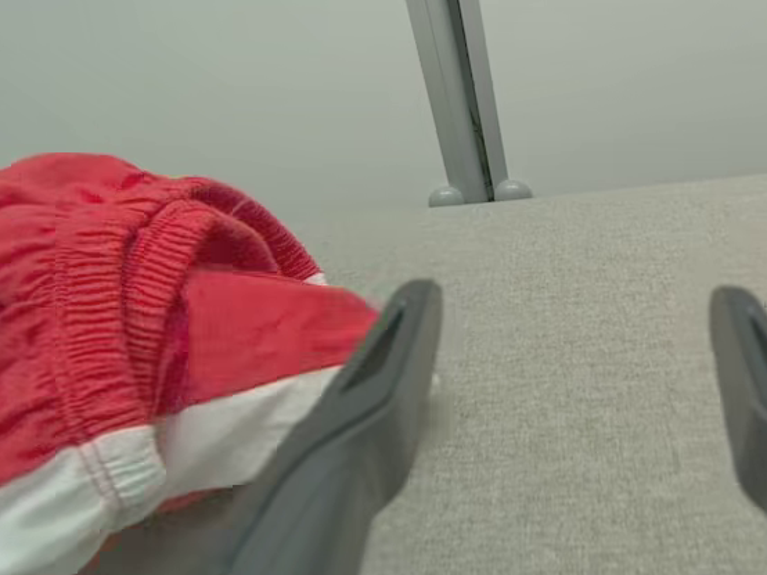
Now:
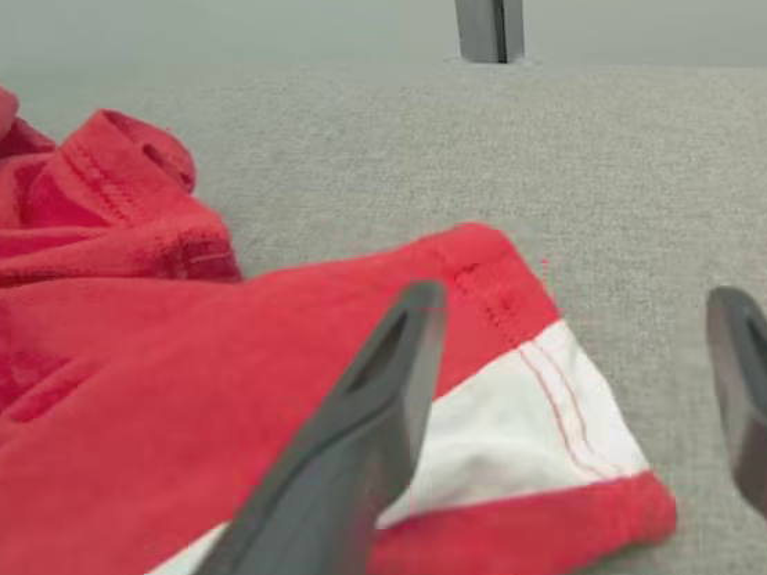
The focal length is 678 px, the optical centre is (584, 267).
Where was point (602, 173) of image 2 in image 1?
[571, 311]
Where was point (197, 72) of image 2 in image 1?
hidden
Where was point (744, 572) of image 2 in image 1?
out of view
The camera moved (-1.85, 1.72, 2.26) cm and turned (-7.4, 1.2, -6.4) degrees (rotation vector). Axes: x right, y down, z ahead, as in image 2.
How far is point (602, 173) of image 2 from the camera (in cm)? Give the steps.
Same point in image 1: (571, 311)
Lens distortion: small
Corrected for the turn = (571, 311) rotated by (7.4, -1.2, 6.4) degrees = (557, 221)
Disparity in y = 221 - 173 = 48 px
Pixels from centre = 221 - 267 = -46 px
Depth = (focal length * move down - pixels from centre * move ahead) / disparity = (678 * 1.72 - (-46) * 2.26) / 48 = (1166.16 - (-103.96)) / 48 = 1270.12 / 48 = 26.5 cm
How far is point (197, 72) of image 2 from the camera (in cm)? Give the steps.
Same point in image 1: hidden, so can't triangulate
Depth ~ 35.7 cm
